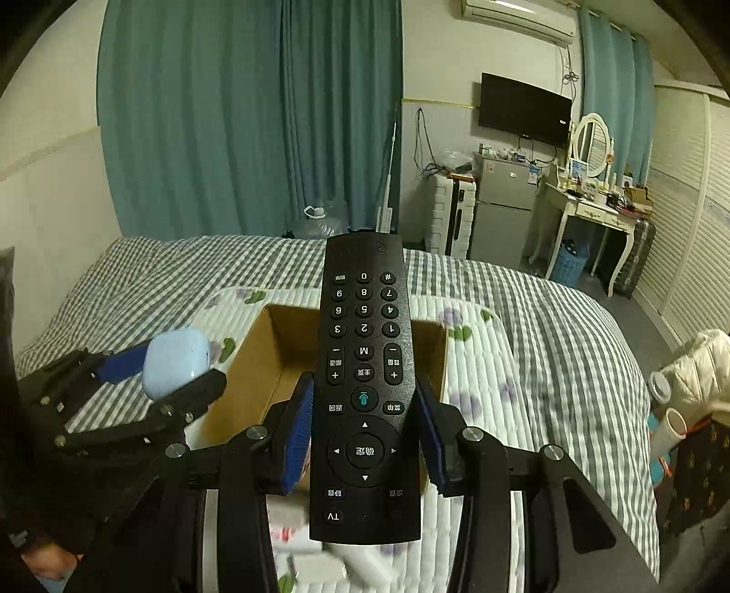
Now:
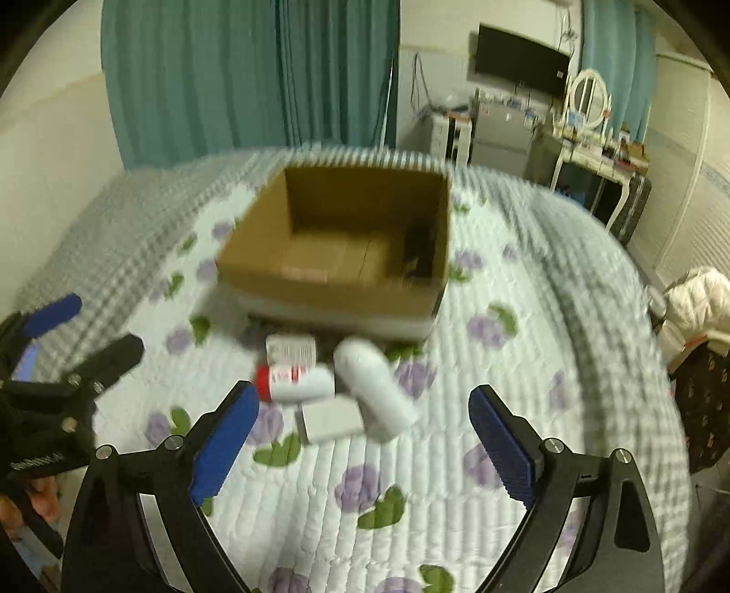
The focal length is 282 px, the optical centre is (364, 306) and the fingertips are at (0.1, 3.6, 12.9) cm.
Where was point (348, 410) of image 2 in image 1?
[334, 565]
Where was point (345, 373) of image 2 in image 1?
[332, 546]
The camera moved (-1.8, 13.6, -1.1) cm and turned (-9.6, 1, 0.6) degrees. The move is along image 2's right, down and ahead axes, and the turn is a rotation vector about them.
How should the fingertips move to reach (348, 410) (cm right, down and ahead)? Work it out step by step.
Same point in image 1: (334, 565)
Lens distortion: too large to triangulate
Depth by eye ≈ 25.2 cm
Right of the camera ≈ -1.5 cm
Down from the camera ≈ 9.8 cm
Offset = (right, down, depth) - fingertips = (-1.5, 9.8, 25.2) - (0.1, 3.6, 12.9) = (-1.6, 6.2, 12.3) cm
If I closed now, would that point be between the fingertips? no
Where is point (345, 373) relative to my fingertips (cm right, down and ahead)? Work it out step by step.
Same point in image 1: (332, 546)
Lens distortion: too large to triangulate
Depth by eye ≈ 25.9 cm
Right of the camera ≈ -1.8 cm
Down from the camera ≈ 6.4 cm
Offset = (right, down, depth) - fingertips = (-1.8, 6.4, 25.9) - (0.1, 3.6, 12.9) = (-1.9, 2.8, 13.0) cm
If I closed now, would that point be between the fingertips? no
